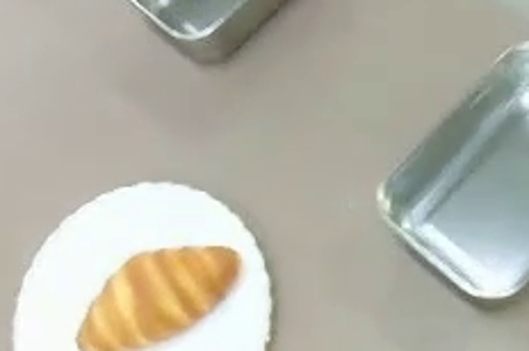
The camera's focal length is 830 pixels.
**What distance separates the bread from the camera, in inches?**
23.2 inches.

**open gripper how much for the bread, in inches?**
2.6 inches.

